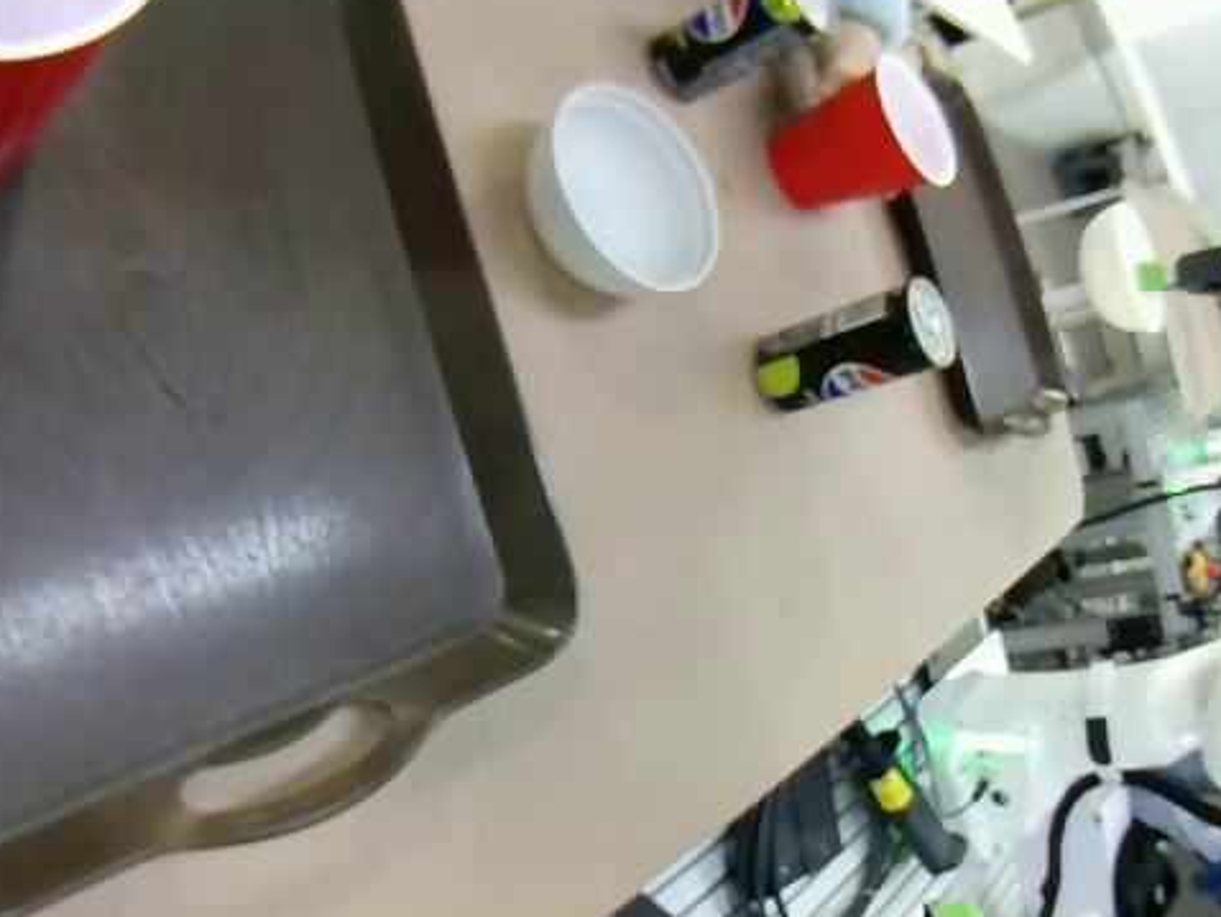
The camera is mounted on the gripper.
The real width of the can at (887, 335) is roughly 4.9 cm.
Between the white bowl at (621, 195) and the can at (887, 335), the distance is 16.4 cm.
